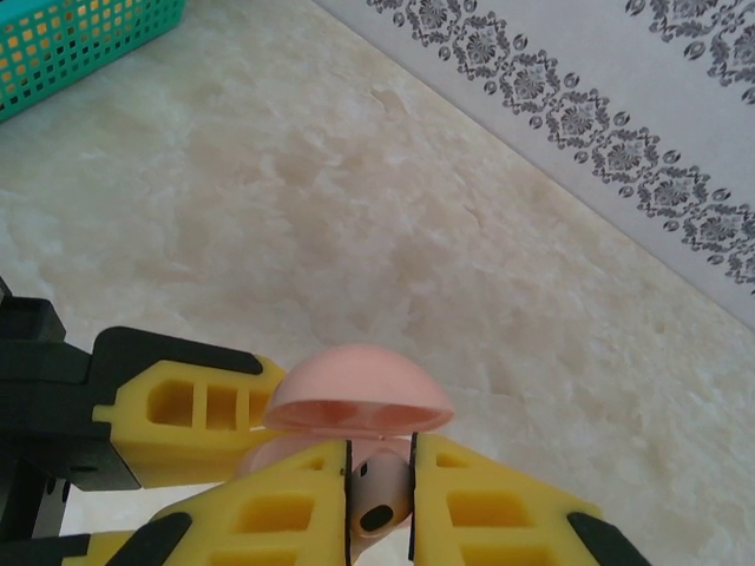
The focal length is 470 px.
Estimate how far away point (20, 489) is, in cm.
10.2
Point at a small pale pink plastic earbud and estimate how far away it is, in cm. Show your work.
Location: (381, 498)
Edge pixels: (381, 453), (381, 537)
Span in the image = 537 - 453 = 84 px
True span ≈ 1.5 cm
Distance from the camera = focal length × true span / span in the image = 470 × 1.5 / 84 = 8.4 cm
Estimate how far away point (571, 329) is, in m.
0.44
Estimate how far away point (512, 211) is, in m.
0.48
